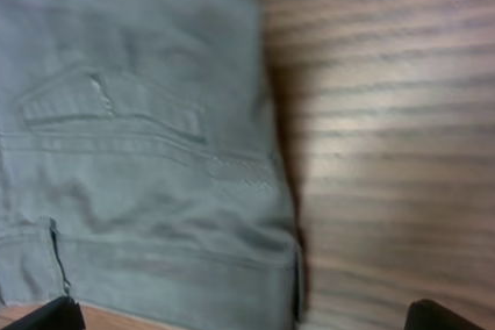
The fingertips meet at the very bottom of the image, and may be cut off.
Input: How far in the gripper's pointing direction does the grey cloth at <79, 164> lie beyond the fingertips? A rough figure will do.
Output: 12cm
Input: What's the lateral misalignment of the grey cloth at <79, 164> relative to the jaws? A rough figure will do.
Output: 9cm to the left
